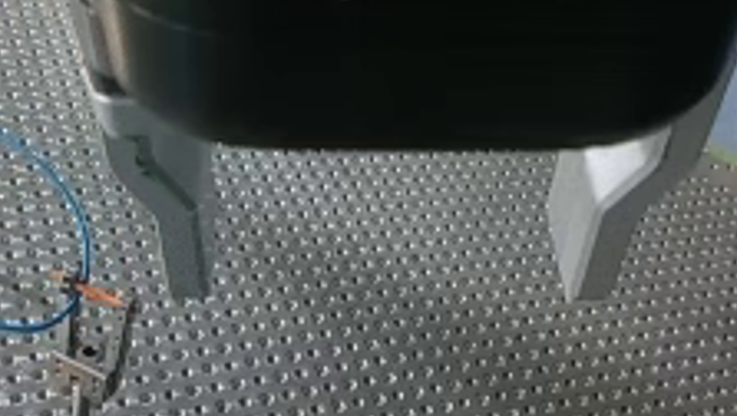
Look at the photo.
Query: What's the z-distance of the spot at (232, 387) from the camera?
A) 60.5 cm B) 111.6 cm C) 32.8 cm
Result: A
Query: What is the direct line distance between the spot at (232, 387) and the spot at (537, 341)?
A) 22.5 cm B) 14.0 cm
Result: A
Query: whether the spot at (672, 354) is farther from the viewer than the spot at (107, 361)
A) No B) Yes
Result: B
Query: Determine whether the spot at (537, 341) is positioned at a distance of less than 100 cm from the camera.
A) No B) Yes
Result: B
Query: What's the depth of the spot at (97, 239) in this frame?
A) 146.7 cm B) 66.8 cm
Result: B
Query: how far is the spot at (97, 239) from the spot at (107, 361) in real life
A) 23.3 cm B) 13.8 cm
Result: A
